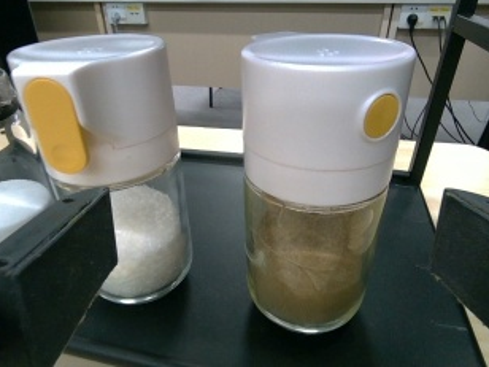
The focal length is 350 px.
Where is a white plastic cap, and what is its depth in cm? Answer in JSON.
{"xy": [326, 83], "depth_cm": 10.0}
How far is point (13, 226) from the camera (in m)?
0.21
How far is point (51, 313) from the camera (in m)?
0.06
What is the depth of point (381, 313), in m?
0.18
